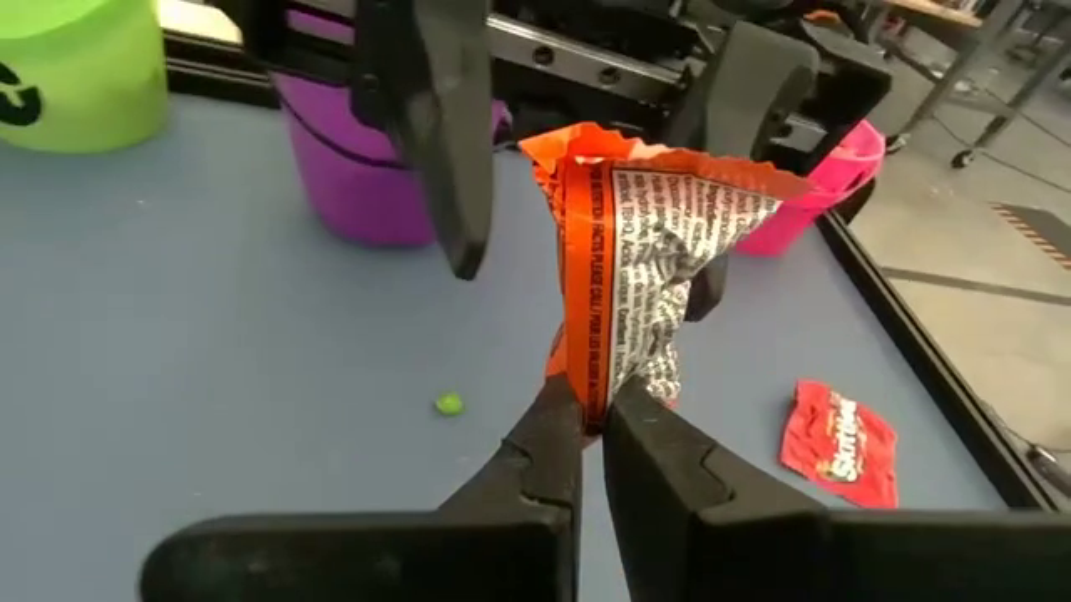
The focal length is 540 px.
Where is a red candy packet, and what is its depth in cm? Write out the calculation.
Position in the image: (839, 443)
Edge pixels: (790, 417), (894, 474)
Size in the image = √((894 − 790)² + (474 − 417)²) = 119 px
Physical size ≈ 7.4 cm
Depth = focal length × physical size ÷ size in the image = 540 × 7.4 ÷ 119 = 33.6 cm
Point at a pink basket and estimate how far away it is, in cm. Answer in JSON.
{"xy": [845, 169], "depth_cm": 42.2}
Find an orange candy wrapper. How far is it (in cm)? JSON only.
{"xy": [656, 206], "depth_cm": 9.5}
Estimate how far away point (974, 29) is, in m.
2.736
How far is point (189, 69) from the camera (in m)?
0.447
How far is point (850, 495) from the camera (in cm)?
33.1
